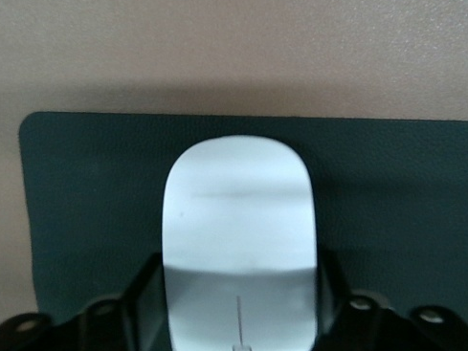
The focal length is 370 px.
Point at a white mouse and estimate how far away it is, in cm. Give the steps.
Pixel: (238, 229)
Edges: (162, 244), (316, 244)
Span in the image = 316 − 162 = 154 px
True span ≈ 5.8 cm
Depth = focal length × true span / span in the image = 370 × 5.8 / 154 = 13.9 cm
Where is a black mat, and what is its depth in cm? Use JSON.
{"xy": [437, 190], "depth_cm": 15.0}
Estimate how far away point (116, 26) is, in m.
0.147
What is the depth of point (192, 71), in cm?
14.8
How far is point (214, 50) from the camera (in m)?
0.146
